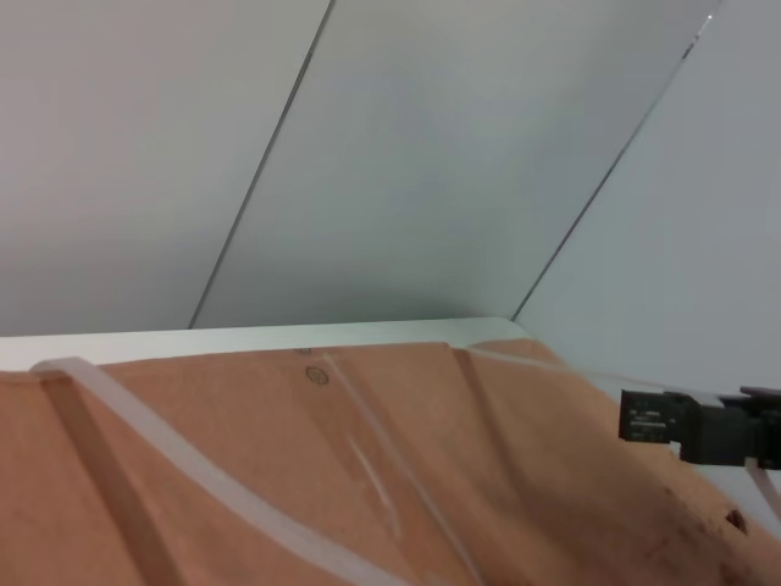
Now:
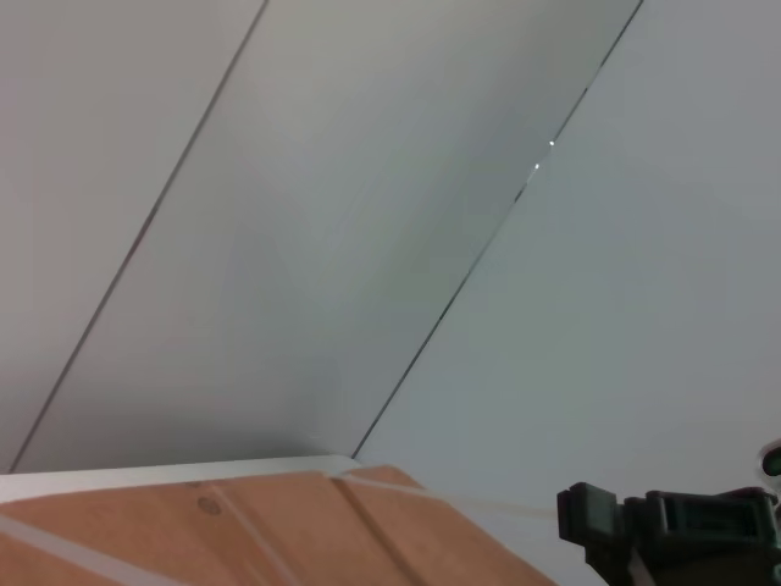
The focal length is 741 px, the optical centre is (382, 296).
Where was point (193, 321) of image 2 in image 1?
[350, 180]
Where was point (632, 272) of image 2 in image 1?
out of view
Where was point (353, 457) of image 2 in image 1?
[512, 319]
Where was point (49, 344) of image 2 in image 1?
[215, 206]
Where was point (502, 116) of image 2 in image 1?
out of view
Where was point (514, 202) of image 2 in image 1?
[701, 29]
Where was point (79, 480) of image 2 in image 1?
[254, 336]
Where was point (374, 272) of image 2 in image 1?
[537, 121]
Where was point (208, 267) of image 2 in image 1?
[362, 122]
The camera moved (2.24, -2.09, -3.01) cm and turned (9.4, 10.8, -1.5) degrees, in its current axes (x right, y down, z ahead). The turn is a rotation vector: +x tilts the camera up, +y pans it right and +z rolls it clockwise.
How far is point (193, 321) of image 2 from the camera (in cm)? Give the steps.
In image 1: (350, 180)
Lens distortion: small
With the camera's turn undone = (350, 180) rotated by (-9.4, -10.8, 1.5) degrees = (210, 299)
Parallax in y = 299 − 321 = -22 px
Pixels from centre = 299 − 296 = 3 px
Depth = (focal length × move down − pixels from centre × move ahead) / parallax = (741 × (-2.09) − 3 × (-3.01)) / (-22) = (-1548.69 − (-9.03)) / (-22) = -1539.66 / (-22) = 70.0 cm
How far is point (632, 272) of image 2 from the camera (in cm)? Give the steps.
In image 1: out of view, so can't triangulate
Depth by eye ≈ 79.1 cm
